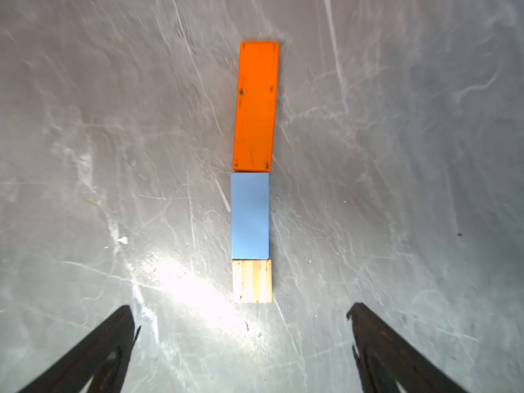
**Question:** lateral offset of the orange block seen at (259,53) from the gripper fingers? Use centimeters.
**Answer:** 1.1 centimeters to the right

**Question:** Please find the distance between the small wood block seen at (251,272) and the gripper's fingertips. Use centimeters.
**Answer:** About 7.0 centimeters

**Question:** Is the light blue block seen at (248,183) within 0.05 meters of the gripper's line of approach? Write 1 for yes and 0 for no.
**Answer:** 1

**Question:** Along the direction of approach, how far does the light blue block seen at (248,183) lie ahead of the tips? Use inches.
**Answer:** About 3.4 inches

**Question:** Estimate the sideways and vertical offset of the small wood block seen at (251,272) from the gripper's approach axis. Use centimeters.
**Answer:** 0.5 centimeters to the right / 3.6 centimeters down

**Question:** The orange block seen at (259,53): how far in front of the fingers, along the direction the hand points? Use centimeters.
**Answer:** About 12.4 centimeters

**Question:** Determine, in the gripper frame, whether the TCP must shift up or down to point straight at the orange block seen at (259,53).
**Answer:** Up

